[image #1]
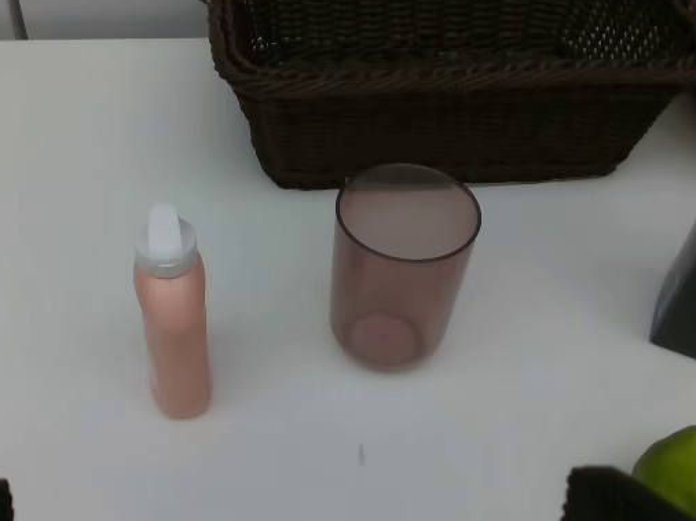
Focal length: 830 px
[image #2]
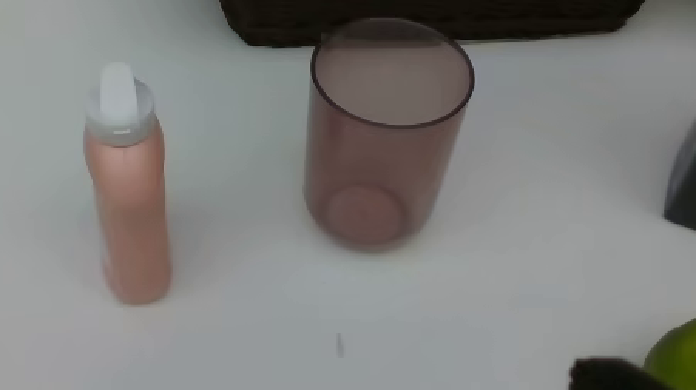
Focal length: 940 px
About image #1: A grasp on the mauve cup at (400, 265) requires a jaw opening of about 7 centimetres.
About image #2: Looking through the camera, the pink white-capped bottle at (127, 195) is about 38 centimetres away.
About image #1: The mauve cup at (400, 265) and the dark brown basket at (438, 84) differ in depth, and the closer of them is the mauve cup.
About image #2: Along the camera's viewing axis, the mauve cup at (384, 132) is 38 centimetres out.
